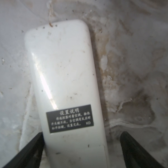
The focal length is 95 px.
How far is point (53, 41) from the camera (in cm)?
7.4
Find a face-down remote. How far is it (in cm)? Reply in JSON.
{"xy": [65, 81], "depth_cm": 7.5}
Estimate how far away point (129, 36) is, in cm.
9.0
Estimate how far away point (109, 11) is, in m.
0.09
